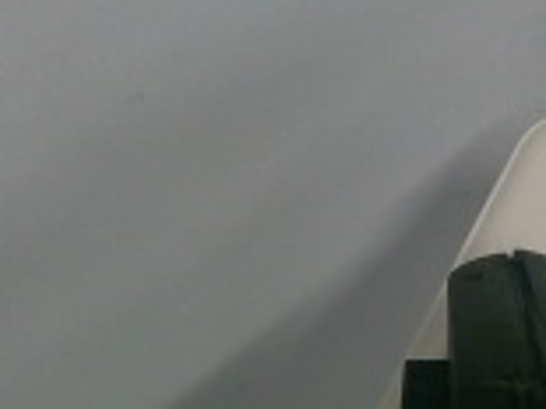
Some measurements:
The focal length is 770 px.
Prompt: How far is the point at (x=484, y=125) from the point at (x=265, y=357) in m? Answer in a sentence.
Response: The distance is about 0.066 m.

Prompt: Tell me the distance between the camera and the point at (x=68, y=118). I need it in m. Answer in a sentence.
Response: It's about 0.164 m away.

Prompt: The point at (x=40, y=146) to the point at (x=385, y=329), how far in m? Tell me briefly.
Response: About 0.075 m.

Prompt: Tell me how far into the scene the point at (x=265, y=357) sits, measured from the camera. I need it in m. Tell me briefly.
Response: Close to 0.139 m.

Prompt: Estimate depth: the point at (x=40, y=146). I need it in m. Answer in a sentence.
Response: It's roughly 0.161 m from the lens.

Prompt: Is the point at (x=195, y=273) in excess of 0.2 m from the lens?
Response: no

Prompt: Tell me the distance from the viewpoint to the point at (x=424, y=181). I need it in m. Tell me briefly.
Response: Maybe 0.152 m.

